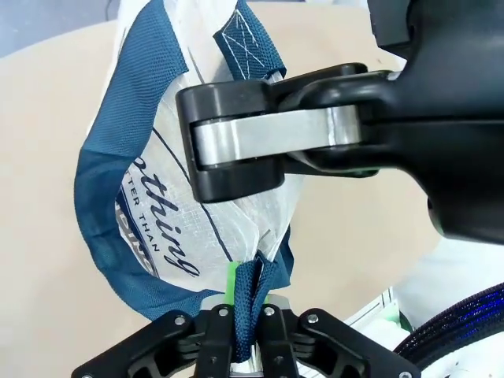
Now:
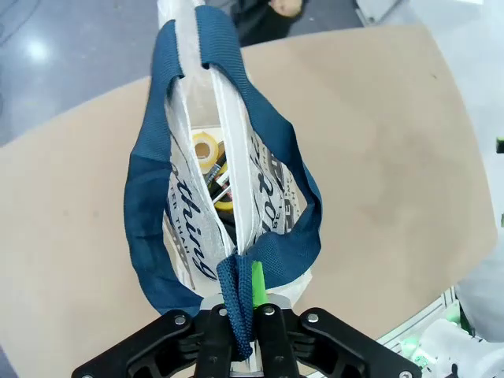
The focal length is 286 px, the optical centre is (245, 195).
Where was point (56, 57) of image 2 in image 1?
out of view
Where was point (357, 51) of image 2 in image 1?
[296, 27]
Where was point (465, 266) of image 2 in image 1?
[408, 265]
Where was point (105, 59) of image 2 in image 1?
[35, 37]
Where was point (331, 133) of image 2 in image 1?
hidden
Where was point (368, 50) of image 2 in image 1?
[309, 26]
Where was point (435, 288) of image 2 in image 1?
[376, 288]
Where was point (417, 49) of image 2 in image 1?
[363, 33]
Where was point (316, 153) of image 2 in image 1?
hidden
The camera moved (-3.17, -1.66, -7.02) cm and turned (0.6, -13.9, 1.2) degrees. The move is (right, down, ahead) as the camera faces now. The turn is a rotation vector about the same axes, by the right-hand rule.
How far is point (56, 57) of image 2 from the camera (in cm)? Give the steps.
In image 1: out of view, so can't triangulate
Depth by eye ≈ 108.0 cm
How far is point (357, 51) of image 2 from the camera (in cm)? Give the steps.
In image 1: (296, 27)
Lens distortion: too large to triangulate
Depth by eye ≈ 48.7 cm
